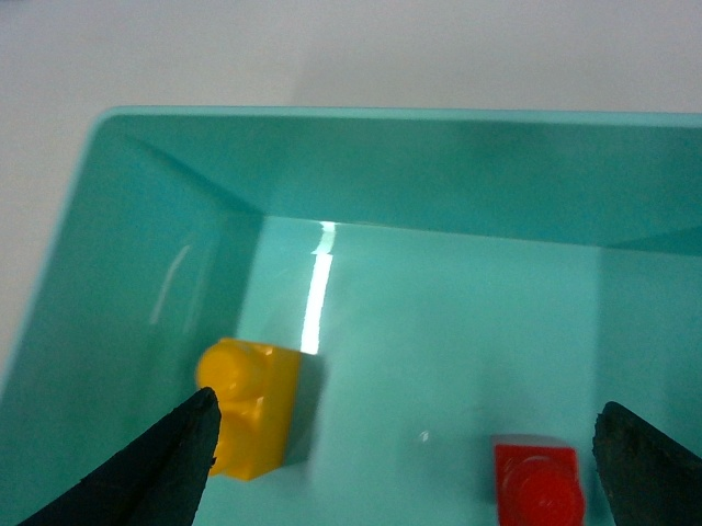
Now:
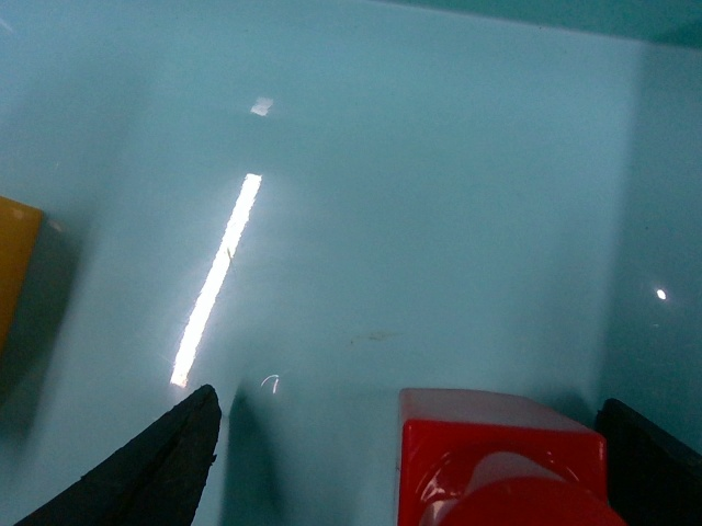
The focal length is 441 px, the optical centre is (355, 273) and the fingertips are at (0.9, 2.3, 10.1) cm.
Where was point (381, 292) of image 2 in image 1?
[476, 384]
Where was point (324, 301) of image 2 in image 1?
[447, 390]
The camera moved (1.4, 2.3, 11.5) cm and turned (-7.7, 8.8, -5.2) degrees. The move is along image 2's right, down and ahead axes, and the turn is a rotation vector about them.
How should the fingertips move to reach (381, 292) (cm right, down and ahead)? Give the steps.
Match in image 1: (476, 384)
Lens distortion: small
Without the rotation = (476, 384) rotated by (7.7, -8.8, 5.2) degrees = (396, 327)
Parallax in y = 327 − 292 = 35 px
Pixels from centre = 327 − 273 = 54 px
Depth = (focal length × move down − pixels from centre × move ahead) / parallax = (441 × 2.3 − 54 × 11.5) / 35 = (1014.3 − 621) / 35 = 393.3 / 35 = 11.2 cm
Right of the camera = (x − centre x) × depth / focal length = (381 − 355) × 11.2 / 441 = 0.7 cm
Down from the camera = (y − centre y) × depth / focal length = (292 − 273) × 11.2 / 441 = 0.5 cm
From the fingertips = (right, down, depth) − fingertips = (0.7, 0.5, 11.2) − (0.9, 2.3, 10.1) = (-0.2, -1.8, 1.1) cm
Between the fingers? no
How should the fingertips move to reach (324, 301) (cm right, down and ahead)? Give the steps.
Match in image 1: (447, 390)
Lens distortion: small
Without the rotation = (447, 390) rotated by (7.7, -8.8, 5.2) degrees = (369, 331)
Parallax in x = 369 − 324 = 45 px
Pixels from centre = 369 − 355 = 14 px
Depth = (focal length × move right − pixels from centre × move ahead) / parallax = (441 × 1.4 − 14 × 11.5) / 45 = (617.4 − 161) / 45 = 456.4 / 45 = 10.1 cm
Right of the camera = (x − centre x) × depth / focal length = (324 − 355) × 10.1 / 441 = -0.7 cm
Down from the camera = (y − centre y) × depth / focal length = (301 − 273) × 10.1 / 441 = 0.6 cm
From the fingertips = (right, down, depth) − fingertips = (-0.7, 0.6, 10.1) − (0.9, 2.3, 10.1) = (-1.6, -1.7, 0.0) cm
Between the fingers? maybe
